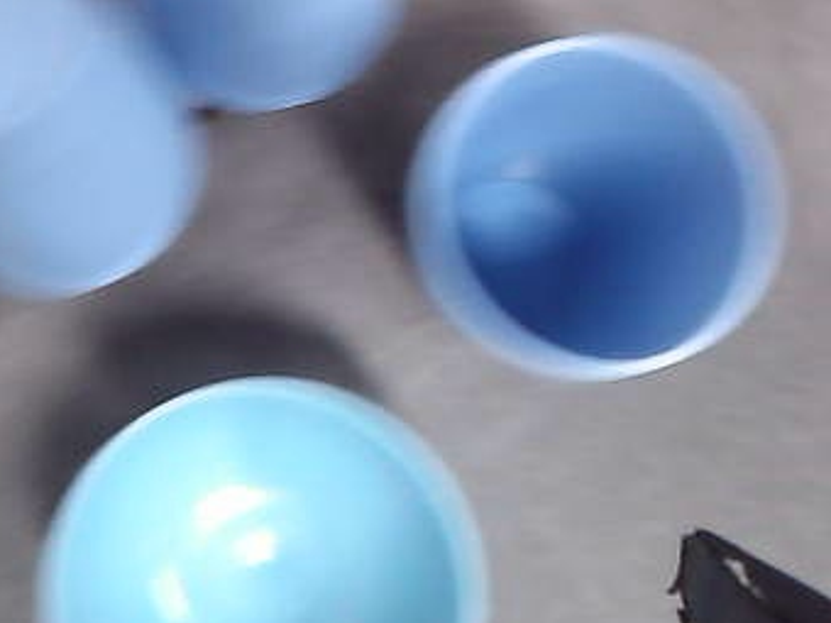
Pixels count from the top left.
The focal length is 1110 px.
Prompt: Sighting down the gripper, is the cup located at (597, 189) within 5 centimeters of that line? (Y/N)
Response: N.

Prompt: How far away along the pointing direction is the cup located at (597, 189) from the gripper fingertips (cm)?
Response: 22.7 centimeters.

